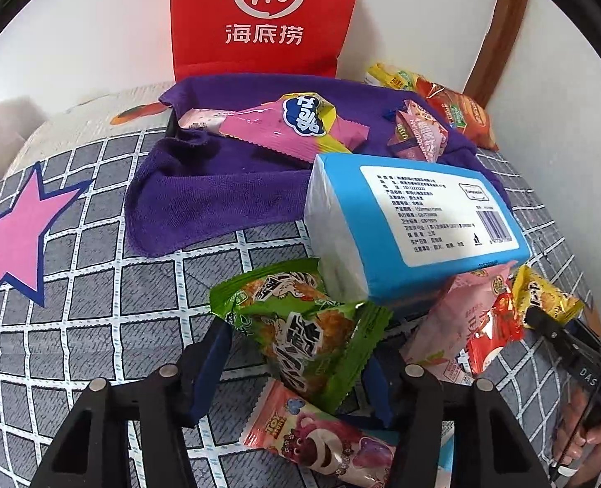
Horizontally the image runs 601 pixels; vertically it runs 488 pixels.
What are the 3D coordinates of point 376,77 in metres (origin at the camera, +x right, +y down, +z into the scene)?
(0.138, -0.300, 0.371)

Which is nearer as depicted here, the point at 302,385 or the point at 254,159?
the point at 302,385

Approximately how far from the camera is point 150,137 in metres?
0.209

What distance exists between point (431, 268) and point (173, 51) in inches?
13.50

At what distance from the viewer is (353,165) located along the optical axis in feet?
0.429

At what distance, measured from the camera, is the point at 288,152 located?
16.8 cm

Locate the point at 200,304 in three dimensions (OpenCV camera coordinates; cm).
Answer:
(-5.6, 3.3, 13.1)

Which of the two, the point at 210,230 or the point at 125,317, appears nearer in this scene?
the point at 125,317

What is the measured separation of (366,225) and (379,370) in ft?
0.199

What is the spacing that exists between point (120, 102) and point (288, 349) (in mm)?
401

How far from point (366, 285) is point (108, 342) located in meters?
0.139

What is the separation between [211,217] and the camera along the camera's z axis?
0.150m

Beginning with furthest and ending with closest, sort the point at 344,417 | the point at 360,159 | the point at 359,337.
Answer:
1. the point at 360,159
2. the point at 344,417
3. the point at 359,337

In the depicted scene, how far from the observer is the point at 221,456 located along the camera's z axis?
0.279ft

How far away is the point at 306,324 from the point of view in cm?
8.8

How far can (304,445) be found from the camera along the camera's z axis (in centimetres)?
8.4

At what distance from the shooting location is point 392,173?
0.133m

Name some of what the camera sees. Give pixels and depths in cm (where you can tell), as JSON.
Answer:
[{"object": "red paper bag", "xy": [266, 22]}, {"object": "green snack packet", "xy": [303, 333], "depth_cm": 8.9}, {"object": "purple-cloth-lined tray", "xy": [220, 184], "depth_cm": 14.1}, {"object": "grey checked bedspread", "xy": [100, 300], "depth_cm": 11.7}, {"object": "pink packet", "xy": [324, 449], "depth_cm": 8.1}, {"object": "blue tissue pack", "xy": [411, 225], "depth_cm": 11.3}]
